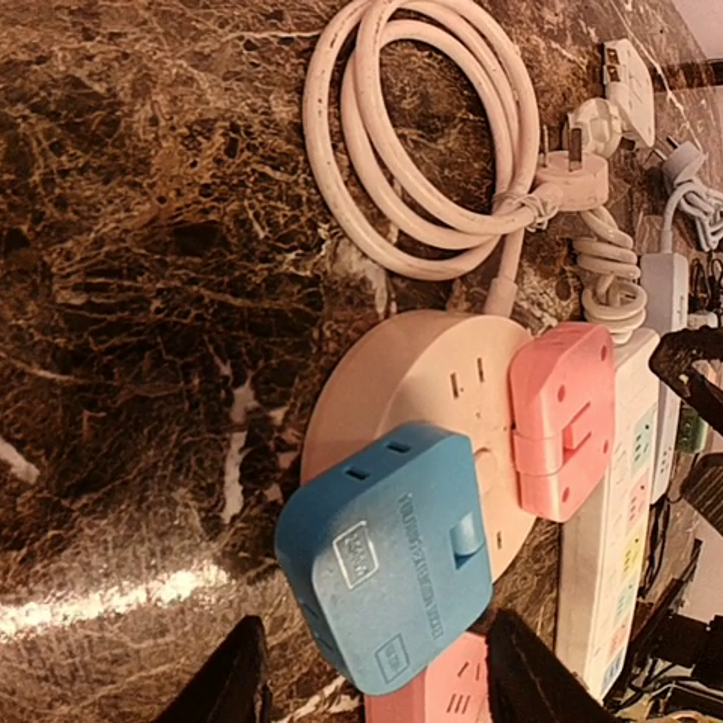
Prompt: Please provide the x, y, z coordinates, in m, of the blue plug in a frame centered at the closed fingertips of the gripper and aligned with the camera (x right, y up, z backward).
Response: (0.001, 0.012, -0.019)

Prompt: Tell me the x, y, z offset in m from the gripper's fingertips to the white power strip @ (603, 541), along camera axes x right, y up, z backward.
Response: (0.125, -0.043, -0.158)

